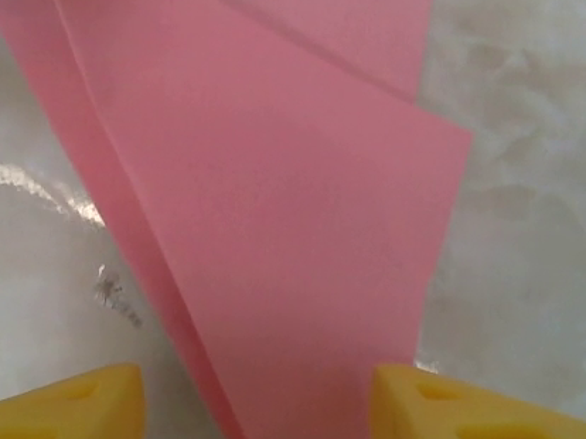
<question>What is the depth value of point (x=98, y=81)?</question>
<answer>111 millimeters.</answer>
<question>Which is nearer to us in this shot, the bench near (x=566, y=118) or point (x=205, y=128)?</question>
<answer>It's point (x=205, y=128).</answer>
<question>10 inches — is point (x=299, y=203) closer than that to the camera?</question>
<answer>yep</answer>
